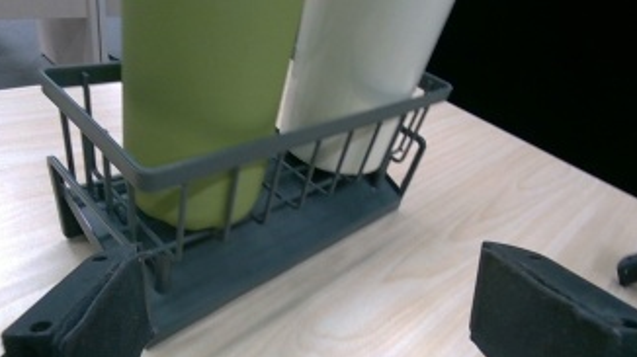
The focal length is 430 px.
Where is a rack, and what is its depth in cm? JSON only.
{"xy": [206, 264], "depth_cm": 23.3}
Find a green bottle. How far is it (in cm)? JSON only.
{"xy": [206, 47], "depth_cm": 14.6}
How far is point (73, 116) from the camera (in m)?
0.171
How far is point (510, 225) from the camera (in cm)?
36.8
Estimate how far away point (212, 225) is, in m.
0.206
